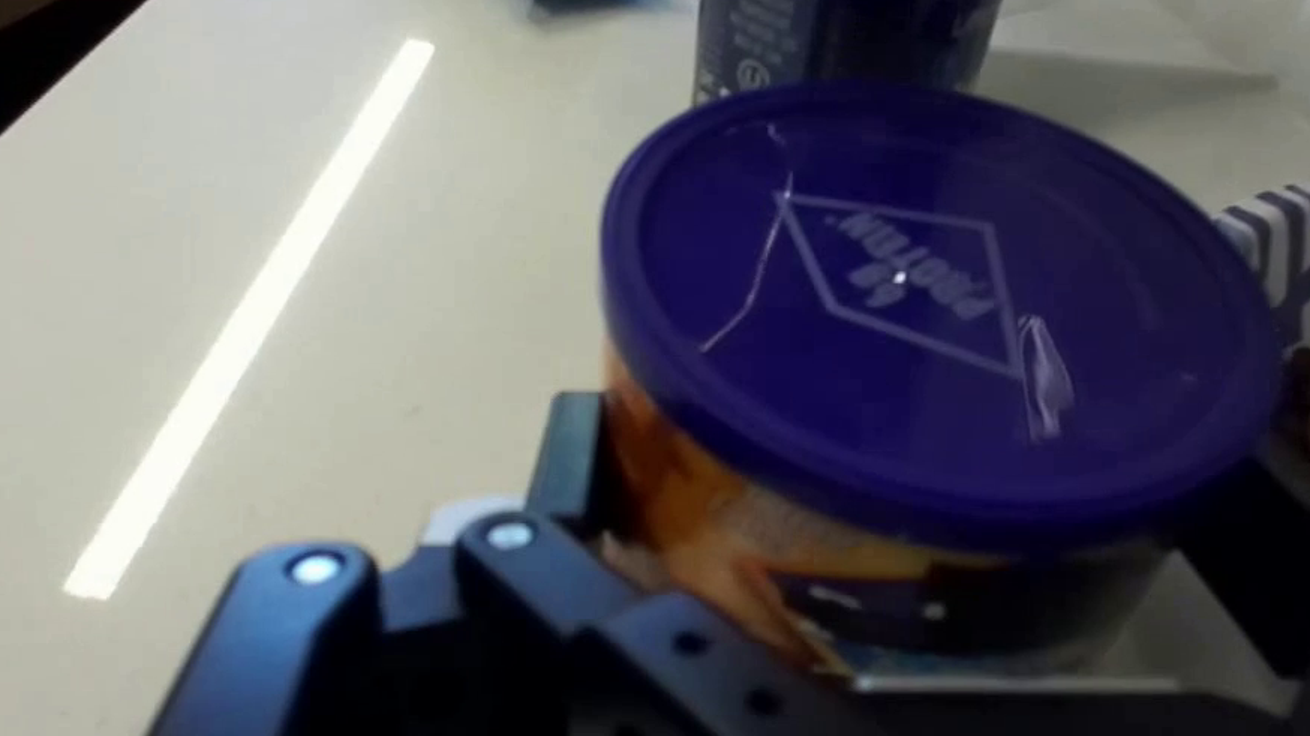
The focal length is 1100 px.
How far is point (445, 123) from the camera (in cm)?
28.2
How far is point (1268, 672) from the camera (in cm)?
18.4
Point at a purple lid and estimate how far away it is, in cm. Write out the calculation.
Position in the image: (940, 317)
Endpoints: (603, 241), (1274, 396)
Apparent size = √((1274 − 603)² + (396 − 241)²) = 689 px
True size ≈ 7.8 cm
Distance from the camera = focal length × true size / apparent size = 1100 × 7.8 / 689 = 12.5 cm
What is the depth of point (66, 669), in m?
0.16
